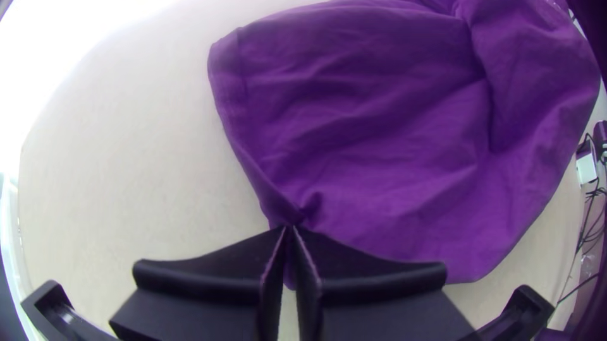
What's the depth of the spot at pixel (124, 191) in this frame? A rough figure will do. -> About 0.12 m
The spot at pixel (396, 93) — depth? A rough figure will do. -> About 0.13 m
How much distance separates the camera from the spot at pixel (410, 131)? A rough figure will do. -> About 0.13 m
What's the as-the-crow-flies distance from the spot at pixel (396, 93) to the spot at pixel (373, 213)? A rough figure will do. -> About 0.08 m
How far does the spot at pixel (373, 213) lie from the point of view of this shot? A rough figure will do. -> About 0.12 m
